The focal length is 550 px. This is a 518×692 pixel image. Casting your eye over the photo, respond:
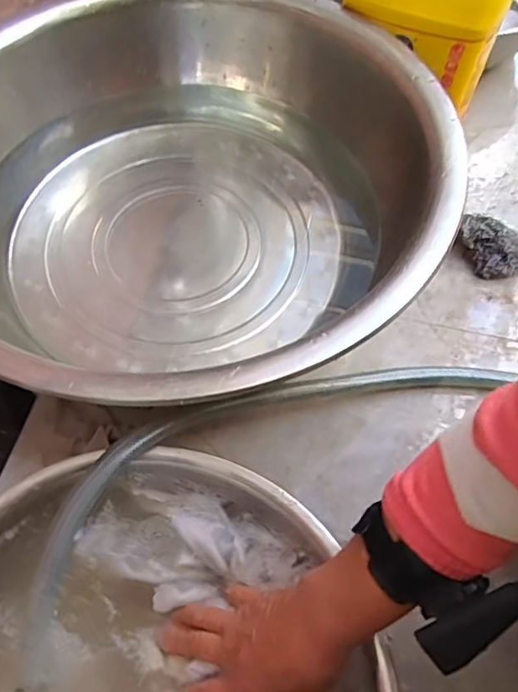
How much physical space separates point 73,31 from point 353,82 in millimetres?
390

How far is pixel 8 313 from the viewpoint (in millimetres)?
627

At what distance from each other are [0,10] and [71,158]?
0.223m

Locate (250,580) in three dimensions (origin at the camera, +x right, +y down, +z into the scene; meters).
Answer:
(-0.008, 0.207, 0.475)

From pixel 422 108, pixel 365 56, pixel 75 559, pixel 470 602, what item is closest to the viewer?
pixel 470 602

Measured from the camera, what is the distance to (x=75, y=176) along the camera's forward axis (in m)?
0.752

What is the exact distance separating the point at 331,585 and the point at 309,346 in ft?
0.608

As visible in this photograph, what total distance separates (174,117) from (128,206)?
0.160m

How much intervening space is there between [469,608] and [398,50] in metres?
0.617

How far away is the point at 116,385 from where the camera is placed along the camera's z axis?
0.434m

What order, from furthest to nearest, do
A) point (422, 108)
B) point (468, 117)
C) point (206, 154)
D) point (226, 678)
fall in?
point (468, 117), point (206, 154), point (422, 108), point (226, 678)

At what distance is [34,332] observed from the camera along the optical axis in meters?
0.641

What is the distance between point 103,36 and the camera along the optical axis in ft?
2.453

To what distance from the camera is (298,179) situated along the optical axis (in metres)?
0.784

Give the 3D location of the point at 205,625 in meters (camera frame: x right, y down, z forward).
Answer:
(-0.045, 0.235, 0.448)

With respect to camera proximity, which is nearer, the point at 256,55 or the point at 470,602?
the point at 470,602

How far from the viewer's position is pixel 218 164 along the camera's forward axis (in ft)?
2.682

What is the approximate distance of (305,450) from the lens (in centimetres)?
61.7

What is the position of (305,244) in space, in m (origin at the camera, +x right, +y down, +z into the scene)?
(0.058, -0.129, 0.723)

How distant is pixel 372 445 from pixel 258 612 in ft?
0.838

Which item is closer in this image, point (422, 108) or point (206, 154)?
point (422, 108)

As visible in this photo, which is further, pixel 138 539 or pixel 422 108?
pixel 422 108

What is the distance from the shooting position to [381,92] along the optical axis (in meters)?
0.810
